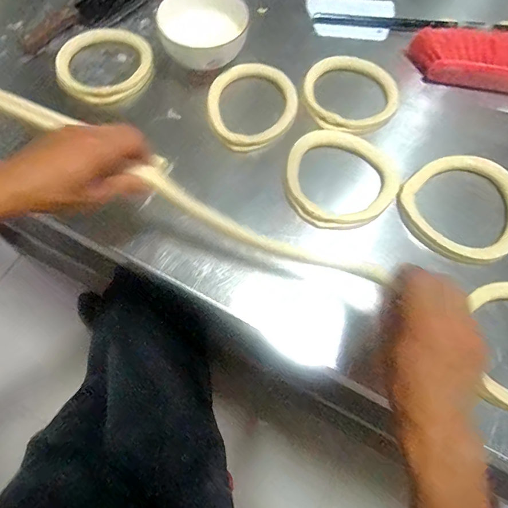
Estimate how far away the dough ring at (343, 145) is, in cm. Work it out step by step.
Opposite edges: (285, 180), (401, 180)
Real size ≈ 16.1 cm
Size in the image = 401 − 285 = 116 px
Focal length ≈ 390 px
Depth = focal length × real size / size in the image = 390 × 16.1 / 116 = 54.1 cm
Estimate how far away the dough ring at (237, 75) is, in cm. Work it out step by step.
Opposite edges: (206, 107), (297, 107)
Real size ≈ 14.1 cm
Size in the image = 297 − 206 = 91 px
Depth = focal length × real size / size in the image = 390 × 14.1 / 91 = 60.4 cm
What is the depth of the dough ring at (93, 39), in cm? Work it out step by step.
Opposite edges: (54, 67), (153, 67)
Real size ≈ 16.4 cm
Size in the image = 153 − 54 = 99 px
Depth = focal length × real size / size in the image = 390 × 16.4 / 99 = 64.6 cm
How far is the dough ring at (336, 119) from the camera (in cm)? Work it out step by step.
Opposite edges: (302, 94), (398, 94)
Real size ≈ 15.2 cm
Size in the image = 398 − 302 = 96 px
Depth = focal length × real size / size in the image = 390 × 15.2 / 96 = 61.8 cm
